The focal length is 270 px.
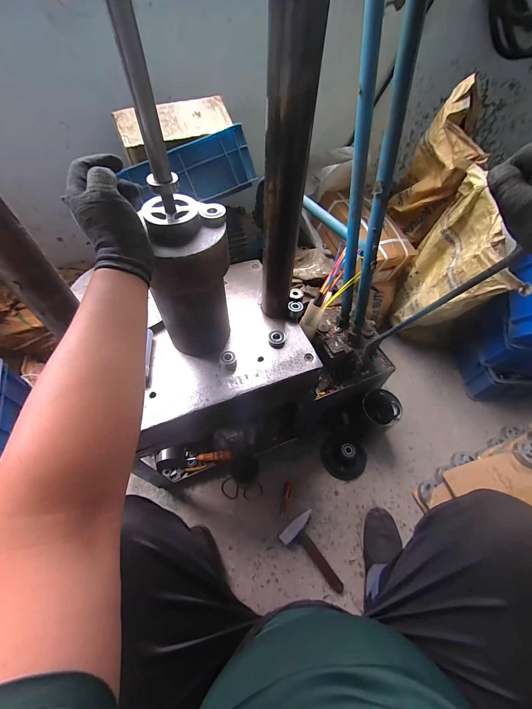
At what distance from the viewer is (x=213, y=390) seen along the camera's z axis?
0.54 metres

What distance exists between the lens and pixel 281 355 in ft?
1.95

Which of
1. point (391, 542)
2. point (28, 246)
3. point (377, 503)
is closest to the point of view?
point (28, 246)

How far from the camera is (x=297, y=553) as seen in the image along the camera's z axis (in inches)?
30.28

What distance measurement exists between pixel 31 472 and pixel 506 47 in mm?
1779

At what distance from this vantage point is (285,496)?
2.711 feet

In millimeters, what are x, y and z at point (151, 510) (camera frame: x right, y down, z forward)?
(-173, 236, 413)

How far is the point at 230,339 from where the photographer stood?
61.5 centimetres

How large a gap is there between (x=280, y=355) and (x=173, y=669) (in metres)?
0.49

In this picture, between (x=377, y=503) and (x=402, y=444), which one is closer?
(x=377, y=503)

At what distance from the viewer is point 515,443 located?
2.883 ft

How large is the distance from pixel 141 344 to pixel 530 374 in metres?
1.20

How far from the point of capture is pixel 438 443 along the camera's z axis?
37.93 inches

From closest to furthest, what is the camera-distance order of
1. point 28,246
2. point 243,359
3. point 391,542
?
point 28,246
point 243,359
point 391,542

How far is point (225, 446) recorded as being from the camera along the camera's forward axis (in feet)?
2.77

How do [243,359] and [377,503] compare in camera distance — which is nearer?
[243,359]

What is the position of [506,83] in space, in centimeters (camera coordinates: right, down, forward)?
(102.3, -115.0, 116.2)

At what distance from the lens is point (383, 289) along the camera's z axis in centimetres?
110.6

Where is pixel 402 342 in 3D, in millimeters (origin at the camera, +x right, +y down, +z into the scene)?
(583, -50, 1169)

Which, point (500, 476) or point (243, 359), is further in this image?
point (500, 476)

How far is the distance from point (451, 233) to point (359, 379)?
1.874 feet

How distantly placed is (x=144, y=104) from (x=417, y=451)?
110.3 centimetres

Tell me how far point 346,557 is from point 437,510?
1.449 feet
